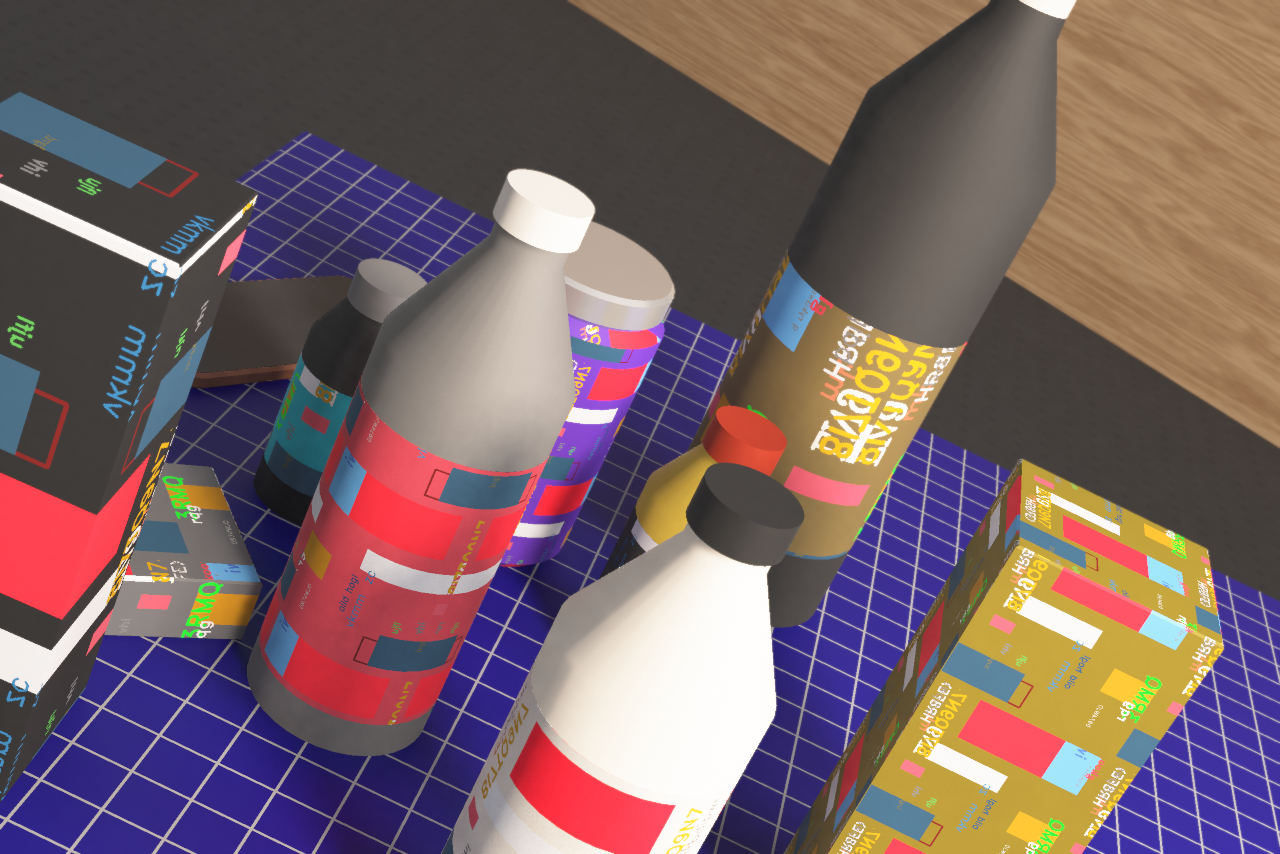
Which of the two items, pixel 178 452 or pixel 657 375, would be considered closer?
pixel 178 452

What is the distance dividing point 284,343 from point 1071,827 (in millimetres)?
441

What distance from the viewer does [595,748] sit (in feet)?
1.70

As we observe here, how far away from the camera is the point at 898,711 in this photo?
632 millimetres

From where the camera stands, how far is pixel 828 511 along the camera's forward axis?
0.83 meters

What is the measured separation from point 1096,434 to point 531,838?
8.407 ft

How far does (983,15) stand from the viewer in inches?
29.92

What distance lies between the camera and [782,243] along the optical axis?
10.285ft

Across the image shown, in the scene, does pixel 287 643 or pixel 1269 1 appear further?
pixel 1269 1

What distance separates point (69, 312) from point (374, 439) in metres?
0.13

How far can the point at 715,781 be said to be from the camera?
52.6 cm

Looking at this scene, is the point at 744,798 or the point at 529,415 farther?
the point at 744,798

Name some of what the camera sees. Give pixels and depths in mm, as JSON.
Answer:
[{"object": "bottle", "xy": [644, 691], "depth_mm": 510}]

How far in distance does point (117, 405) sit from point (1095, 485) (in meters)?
2.43

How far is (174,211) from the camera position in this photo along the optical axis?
1.703 ft

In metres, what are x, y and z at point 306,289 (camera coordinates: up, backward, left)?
(0.068, -0.933, 0.166)

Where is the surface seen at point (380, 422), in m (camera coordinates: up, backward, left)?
(0.001, -0.611, 0.085)

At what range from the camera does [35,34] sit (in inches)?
102.82
